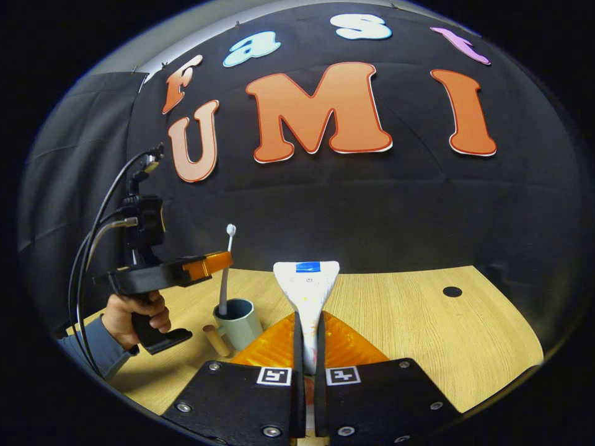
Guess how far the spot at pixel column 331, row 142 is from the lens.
about 0.429 metres
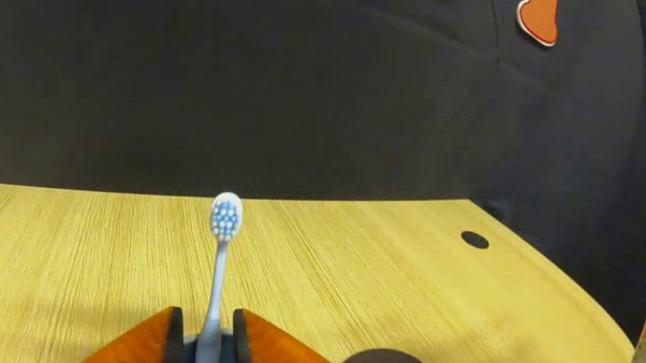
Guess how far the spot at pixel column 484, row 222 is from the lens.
about 0.606 metres
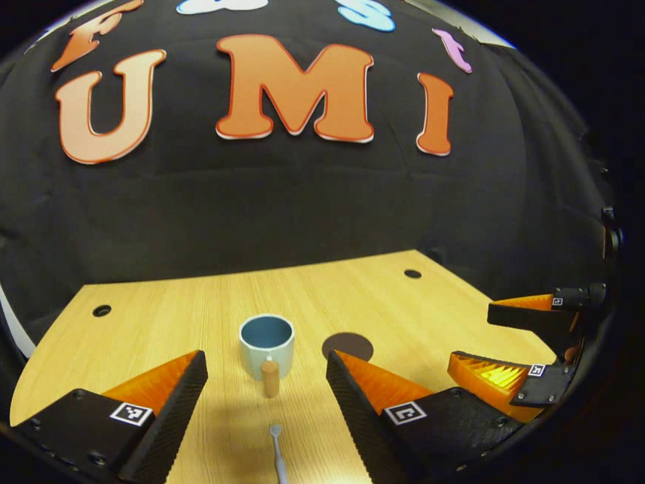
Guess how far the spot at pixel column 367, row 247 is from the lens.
about 0.693 metres
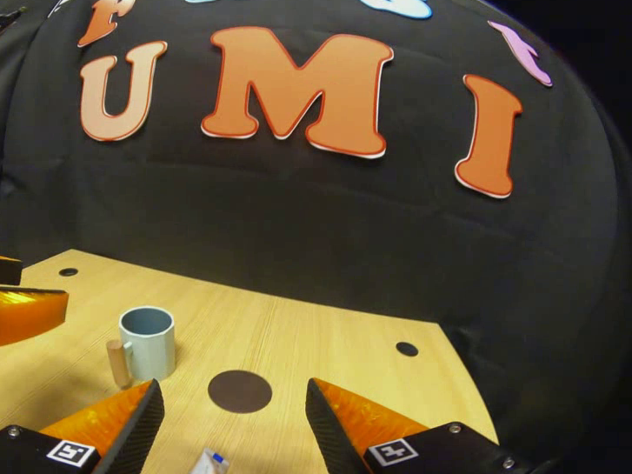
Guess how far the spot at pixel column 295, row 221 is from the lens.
about 0.560 metres
